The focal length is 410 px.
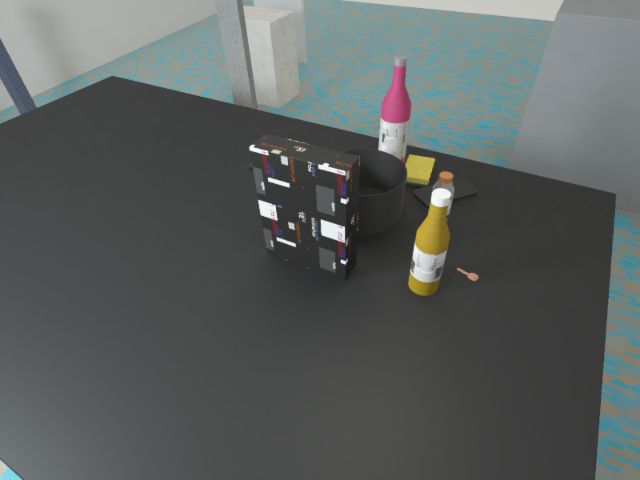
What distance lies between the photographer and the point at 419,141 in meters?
2.547

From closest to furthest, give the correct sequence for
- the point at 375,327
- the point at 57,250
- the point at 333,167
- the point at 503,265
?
the point at 333,167, the point at 375,327, the point at 503,265, the point at 57,250

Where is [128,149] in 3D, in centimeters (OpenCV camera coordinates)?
(-61.0, -28.9, 130.3)

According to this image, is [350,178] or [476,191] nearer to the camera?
[350,178]

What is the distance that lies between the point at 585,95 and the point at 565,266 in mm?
1302

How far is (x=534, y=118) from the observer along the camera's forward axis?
6.367 feet

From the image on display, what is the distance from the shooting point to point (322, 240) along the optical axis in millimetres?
812

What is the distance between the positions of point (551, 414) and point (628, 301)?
1.264m

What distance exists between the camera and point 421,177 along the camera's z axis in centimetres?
108.9

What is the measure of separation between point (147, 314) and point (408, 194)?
687mm

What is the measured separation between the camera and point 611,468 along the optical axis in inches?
45.73

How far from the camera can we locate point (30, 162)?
4.152ft

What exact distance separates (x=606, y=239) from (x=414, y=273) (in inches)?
18.96

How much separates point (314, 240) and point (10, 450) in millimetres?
598

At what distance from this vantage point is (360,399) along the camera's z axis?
26.35 inches

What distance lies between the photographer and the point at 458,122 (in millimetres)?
2706

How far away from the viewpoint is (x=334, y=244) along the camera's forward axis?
0.801m

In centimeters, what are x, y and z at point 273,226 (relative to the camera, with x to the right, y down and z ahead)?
(-9.8, -2.8, 86.0)

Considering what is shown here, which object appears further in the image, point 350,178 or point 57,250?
point 57,250

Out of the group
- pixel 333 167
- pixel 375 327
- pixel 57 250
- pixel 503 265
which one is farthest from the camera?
pixel 57 250

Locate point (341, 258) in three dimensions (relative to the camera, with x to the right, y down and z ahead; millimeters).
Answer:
(42, 36, 817)

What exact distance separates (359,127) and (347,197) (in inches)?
83.03
